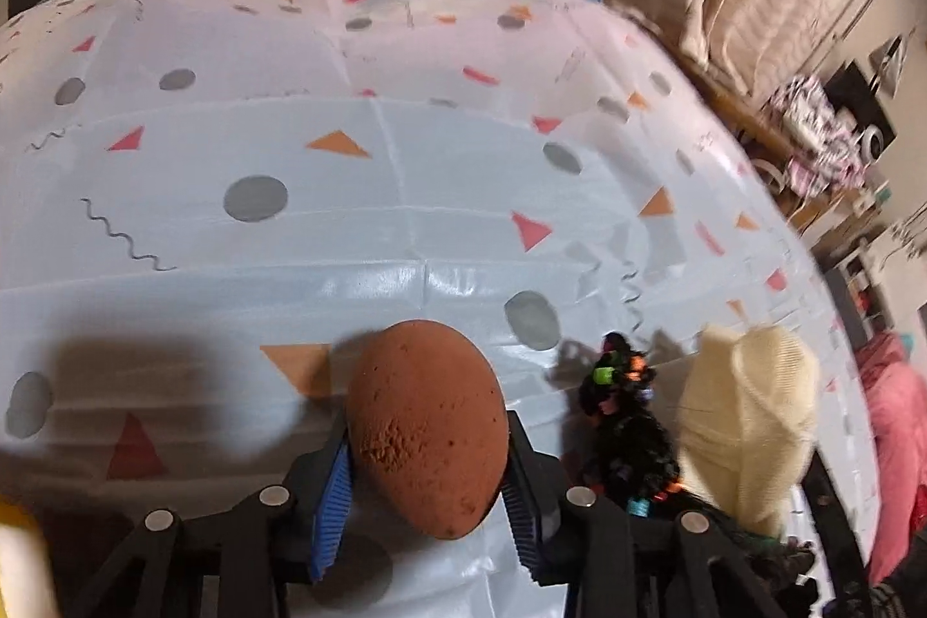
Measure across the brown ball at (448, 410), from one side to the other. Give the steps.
Actual span ~ 4.3 cm
Edges: (373, 479), (493, 371)
Span in pixels = sqrt((493 - 373)**2 + (479 - 371)**2) = 161 px
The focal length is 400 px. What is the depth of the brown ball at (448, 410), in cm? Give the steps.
Distance from the camera = focal length * actual span / span in pixels = 400 * 4.3 / 161 = 10.7 cm
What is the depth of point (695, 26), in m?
0.587
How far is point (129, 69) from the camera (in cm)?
20.7
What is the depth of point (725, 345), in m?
0.155
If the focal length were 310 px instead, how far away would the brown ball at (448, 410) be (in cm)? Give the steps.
Distance from the camera = focal length * actual span / span in pixels = 310 * 4.3 / 161 = 8.3 cm
